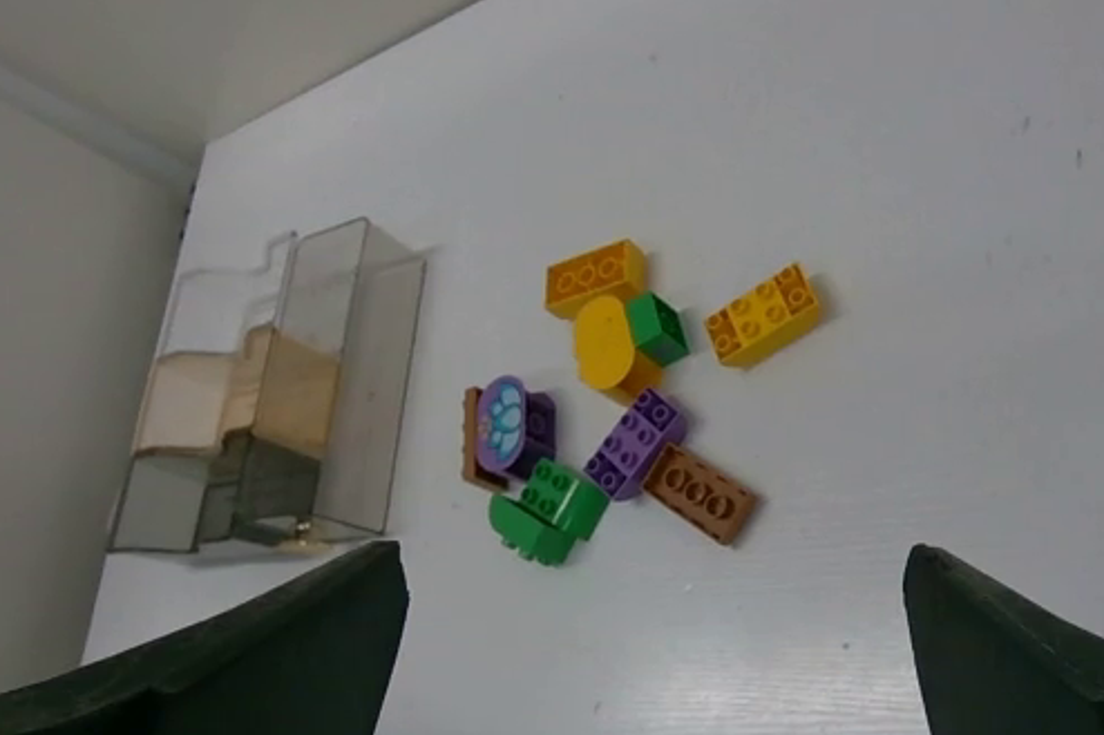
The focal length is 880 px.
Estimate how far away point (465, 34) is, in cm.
74.1
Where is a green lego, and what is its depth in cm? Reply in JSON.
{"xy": [658, 336], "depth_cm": 49.6}
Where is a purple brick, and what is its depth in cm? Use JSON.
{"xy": [653, 421], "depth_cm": 49.6}
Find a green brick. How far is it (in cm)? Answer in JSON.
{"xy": [524, 532], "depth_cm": 50.2}
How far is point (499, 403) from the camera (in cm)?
54.3
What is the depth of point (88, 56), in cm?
81.8
